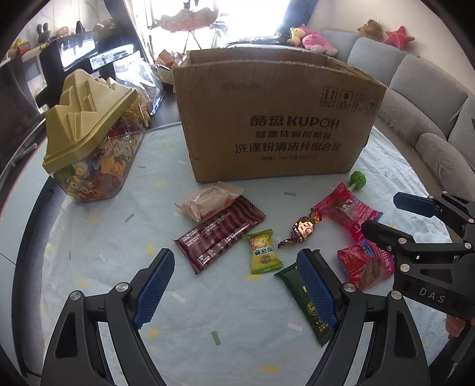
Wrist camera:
1. The yellow-green candy at (263, 253) and the cardboard box at (273, 119): distance?
approx. 129 mm
2. Find the real distance, not the image one, between point (204, 197) and point (181, 280).
approx. 87 mm
3. Depth to the cardboard box at (273, 119), please.
approx. 164 mm
4. Report the depth value at the yellow-green candy at (263, 253).
approx. 165 mm
5. Not the pixel distance, the real one: how far is point (111, 239) from point (296, 240)?
approx. 217 mm
